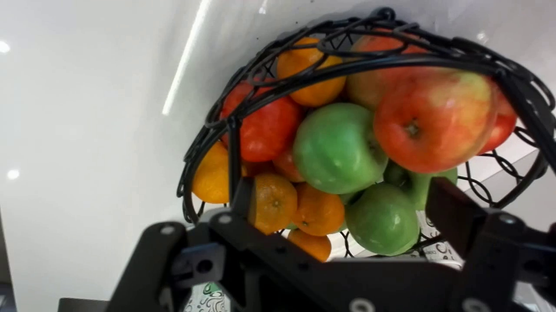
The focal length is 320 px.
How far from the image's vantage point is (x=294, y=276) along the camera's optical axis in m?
0.081

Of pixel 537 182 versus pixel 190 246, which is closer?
pixel 190 246

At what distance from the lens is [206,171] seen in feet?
0.799

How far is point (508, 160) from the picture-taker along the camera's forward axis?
0.420m

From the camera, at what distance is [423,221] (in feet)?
1.340

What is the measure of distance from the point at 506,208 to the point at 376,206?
0.227m

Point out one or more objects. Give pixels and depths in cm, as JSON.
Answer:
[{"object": "glossy round green fruit", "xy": [340, 147], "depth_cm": 22.0}, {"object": "mixed fruit", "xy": [319, 210], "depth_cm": 30.0}]

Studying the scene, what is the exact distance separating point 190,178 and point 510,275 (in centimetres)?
19.7

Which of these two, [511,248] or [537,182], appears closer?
[511,248]

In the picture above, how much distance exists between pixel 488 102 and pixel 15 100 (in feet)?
1.258

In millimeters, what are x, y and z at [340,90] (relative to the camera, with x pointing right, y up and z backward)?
(46, 51, -243)

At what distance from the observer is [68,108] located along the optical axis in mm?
309

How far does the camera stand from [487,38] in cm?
28.1

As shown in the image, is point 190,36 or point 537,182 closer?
point 190,36

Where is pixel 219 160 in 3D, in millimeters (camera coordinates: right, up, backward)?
(-46, -2, -243)

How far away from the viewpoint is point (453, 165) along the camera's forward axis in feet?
0.634

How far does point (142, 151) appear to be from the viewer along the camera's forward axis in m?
0.365

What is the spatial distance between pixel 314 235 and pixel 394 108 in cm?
17.5
